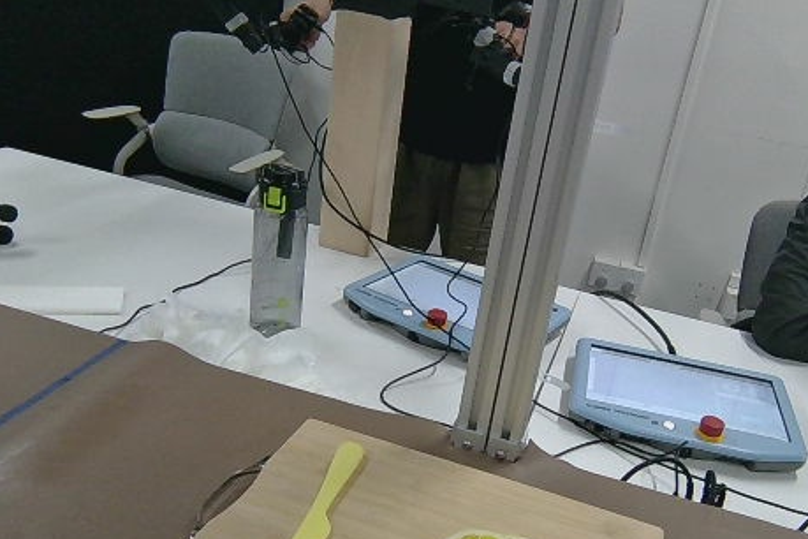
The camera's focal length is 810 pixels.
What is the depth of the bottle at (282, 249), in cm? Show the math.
Physical span ~ 6.7 cm
Edges: (252, 248), (305, 250)
Span in the image = sqrt((305 - 252)**2 + (250 - 248)**2) = 53 px
Depth = focal length * physical span / span in the image = 810 * 6.7 / 53 = 102.4 cm
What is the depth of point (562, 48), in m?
0.601
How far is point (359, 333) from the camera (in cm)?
116.3
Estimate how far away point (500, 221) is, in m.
0.663
